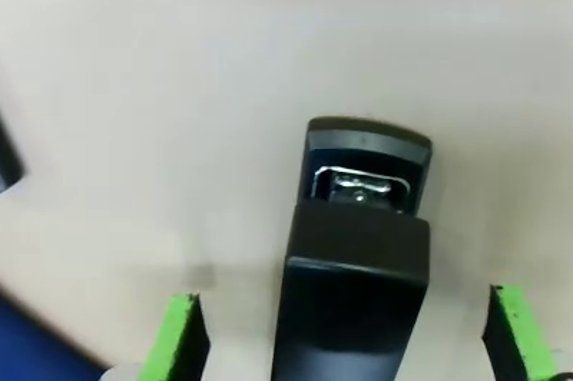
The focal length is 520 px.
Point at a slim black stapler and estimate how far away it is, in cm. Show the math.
Location: (348, 278)
Edges: (279, 297), (417, 314)
Apparent size = √((417 - 279)² + (314 - 297)²) = 139 px
Actual size ≈ 3.1 cm
Depth = focal length × actual size / apparent size = 520 × 3.1 / 139 = 11.6 cm
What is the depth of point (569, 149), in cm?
13.3
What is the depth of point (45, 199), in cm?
15.5
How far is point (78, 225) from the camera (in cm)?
15.7
